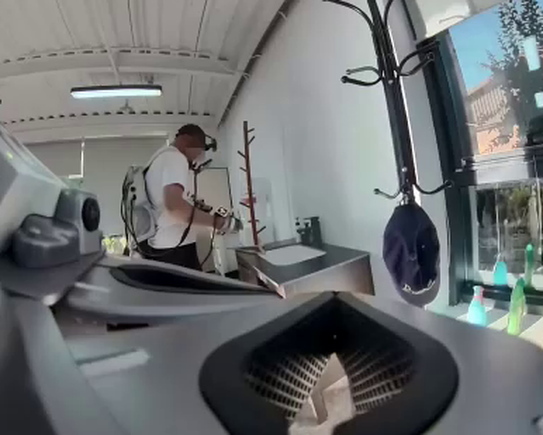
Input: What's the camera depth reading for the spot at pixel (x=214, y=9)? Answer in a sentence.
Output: The z-distance from the camera to the spot at pixel (x=214, y=9) is 1535 mm.
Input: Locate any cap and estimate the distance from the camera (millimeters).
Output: (x=412, y=247), 349 mm
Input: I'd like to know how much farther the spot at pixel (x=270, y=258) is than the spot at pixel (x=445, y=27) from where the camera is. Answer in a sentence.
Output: The difference in camera distance, the spot at pixel (x=270, y=258) minus the spot at pixel (x=445, y=27), is 672 mm.
